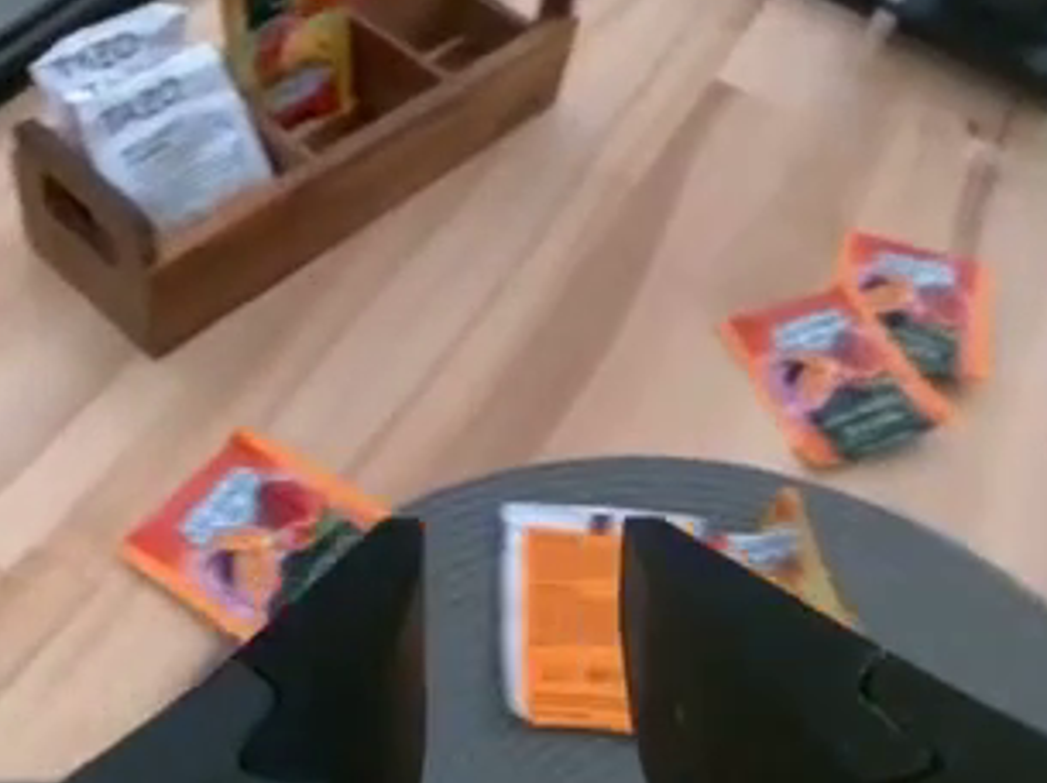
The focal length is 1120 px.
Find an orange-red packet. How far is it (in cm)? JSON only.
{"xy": [262, 520], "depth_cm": 36.9}
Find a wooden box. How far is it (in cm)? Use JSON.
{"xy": [437, 97], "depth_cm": 45.0}
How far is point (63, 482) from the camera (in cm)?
37.3
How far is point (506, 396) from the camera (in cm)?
42.2
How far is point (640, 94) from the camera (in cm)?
54.9
